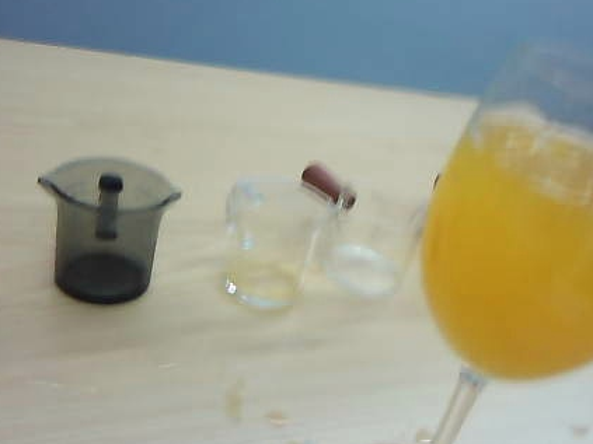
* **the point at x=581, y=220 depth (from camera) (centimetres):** 15.8
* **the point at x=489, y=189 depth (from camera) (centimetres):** 17.2
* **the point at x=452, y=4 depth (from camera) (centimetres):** 207.5
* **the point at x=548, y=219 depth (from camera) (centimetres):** 16.1
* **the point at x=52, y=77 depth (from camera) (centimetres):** 60.8
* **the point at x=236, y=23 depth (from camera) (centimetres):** 178.3
